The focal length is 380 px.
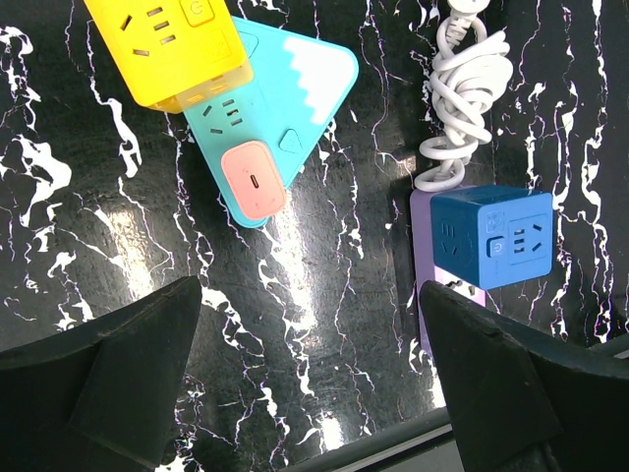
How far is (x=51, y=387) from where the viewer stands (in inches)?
2.56

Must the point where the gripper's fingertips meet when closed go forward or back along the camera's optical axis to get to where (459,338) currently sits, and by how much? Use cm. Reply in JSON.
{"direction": "back", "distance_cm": 3.9}

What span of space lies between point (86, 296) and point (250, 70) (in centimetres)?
19.3

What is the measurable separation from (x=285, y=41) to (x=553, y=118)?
27.4 centimetres

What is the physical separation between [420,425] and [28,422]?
38.7 cm

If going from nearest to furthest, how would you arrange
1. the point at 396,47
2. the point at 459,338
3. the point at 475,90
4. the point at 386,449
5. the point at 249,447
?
1. the point at 459,338
2. the point at 475,90
3. the point at 396,47
4. the point at 249,447
5. the point at 386,449

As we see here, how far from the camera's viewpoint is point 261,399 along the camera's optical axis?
12.77 inches

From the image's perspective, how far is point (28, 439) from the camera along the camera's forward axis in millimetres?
62

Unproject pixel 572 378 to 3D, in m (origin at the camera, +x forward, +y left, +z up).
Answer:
(0.063, -0.043, -0.023)

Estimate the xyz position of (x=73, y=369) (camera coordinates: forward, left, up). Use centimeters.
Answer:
(7.1, 4.5, -2.4)

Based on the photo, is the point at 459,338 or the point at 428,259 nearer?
the point at 459,338

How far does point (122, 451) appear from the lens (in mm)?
90

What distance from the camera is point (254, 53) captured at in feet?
0.775

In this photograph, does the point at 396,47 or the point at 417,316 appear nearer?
the point at 396,47

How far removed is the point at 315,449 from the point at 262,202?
0.830 ft

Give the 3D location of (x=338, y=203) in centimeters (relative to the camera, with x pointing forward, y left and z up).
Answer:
(31.3, -1.8, 3.0)

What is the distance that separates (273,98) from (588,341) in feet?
1.424

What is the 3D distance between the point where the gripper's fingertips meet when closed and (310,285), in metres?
0.170

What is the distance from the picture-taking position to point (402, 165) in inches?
12.73

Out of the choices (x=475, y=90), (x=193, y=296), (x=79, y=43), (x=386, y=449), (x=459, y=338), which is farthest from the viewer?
(x=386, y=449)

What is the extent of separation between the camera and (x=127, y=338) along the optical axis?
0.091 meters

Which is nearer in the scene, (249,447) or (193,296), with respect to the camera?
(193,296)

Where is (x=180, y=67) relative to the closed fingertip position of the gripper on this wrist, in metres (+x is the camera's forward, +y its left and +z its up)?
(0.032, 0.063, 0.101)

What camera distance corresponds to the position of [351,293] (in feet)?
1.086

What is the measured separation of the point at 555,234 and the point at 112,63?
1.368 feet

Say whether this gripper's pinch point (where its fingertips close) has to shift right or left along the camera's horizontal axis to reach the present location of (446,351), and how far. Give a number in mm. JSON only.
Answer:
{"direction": "right", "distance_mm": 43}

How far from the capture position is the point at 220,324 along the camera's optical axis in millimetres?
302
